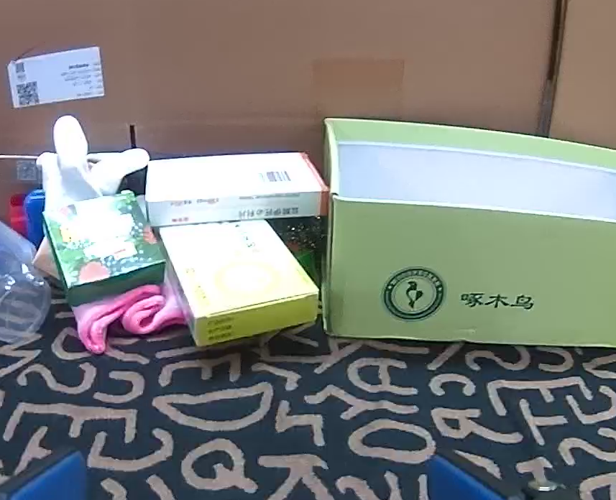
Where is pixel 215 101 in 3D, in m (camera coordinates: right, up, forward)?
(-0.067, 0.113, 0.390)

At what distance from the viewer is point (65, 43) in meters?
0.36

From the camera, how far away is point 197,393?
25.2cm

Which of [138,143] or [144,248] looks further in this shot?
[138,143]

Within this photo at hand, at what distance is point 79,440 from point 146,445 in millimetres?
32

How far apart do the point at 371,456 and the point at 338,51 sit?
0.937 ft

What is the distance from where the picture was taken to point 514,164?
41.7cm

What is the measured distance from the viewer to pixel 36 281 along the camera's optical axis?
0.995 ft

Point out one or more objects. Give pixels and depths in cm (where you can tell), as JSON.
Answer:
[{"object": "white toy", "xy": [73, 159], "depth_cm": 30.9}, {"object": "green carton", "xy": [102, 249], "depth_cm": 29.1}, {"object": "yellow box", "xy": [242, 289], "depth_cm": 26.5}, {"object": "patterned mat", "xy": [289, 418], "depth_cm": 24.2}, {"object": "white box", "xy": [235, 188]}, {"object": "cardboard wall", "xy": [253, 1], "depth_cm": 35.7}]

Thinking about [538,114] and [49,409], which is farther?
[538,114]

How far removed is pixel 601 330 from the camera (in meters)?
0.30

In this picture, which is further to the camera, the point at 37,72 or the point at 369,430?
the point at 37,72

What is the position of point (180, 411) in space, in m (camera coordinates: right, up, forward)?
(-0.060, -0.076, 0.240)

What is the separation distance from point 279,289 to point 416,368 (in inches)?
3.43

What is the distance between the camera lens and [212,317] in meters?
0.25

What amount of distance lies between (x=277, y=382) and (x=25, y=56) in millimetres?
313

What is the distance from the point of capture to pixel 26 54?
355 mm

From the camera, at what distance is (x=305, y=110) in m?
0.40
